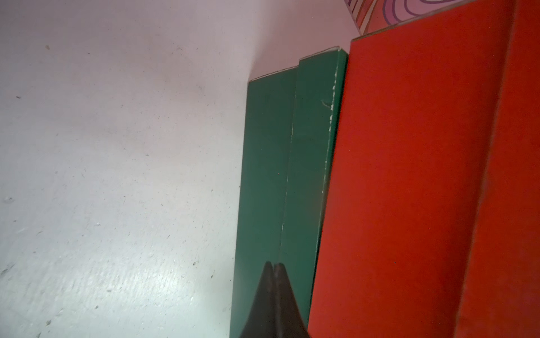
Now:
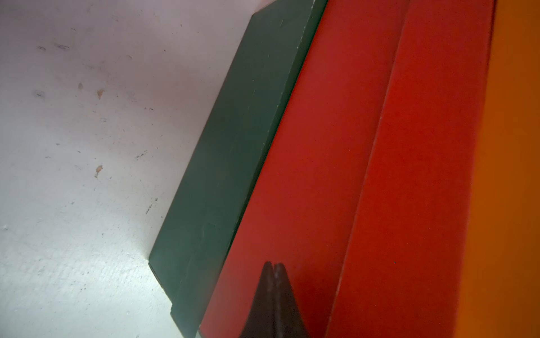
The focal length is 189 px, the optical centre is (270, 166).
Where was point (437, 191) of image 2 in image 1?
moved
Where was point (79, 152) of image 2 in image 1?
out of view
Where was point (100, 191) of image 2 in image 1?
out of view
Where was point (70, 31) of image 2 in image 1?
out of view
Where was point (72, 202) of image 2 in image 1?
out of view
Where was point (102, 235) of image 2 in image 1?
out of view
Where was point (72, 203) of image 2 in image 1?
out of view
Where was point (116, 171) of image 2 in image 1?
out of view
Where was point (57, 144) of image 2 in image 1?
out of view
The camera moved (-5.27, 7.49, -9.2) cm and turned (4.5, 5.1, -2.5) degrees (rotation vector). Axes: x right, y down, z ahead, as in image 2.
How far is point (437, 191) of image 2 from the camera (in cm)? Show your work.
In image 1: it moved, so can't triangulate
Estimated depth ≈ 7.7 cm
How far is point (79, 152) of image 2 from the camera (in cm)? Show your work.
In image 1: out of view, so can't triangulate
Estimated depth ≈ 15.8 cm
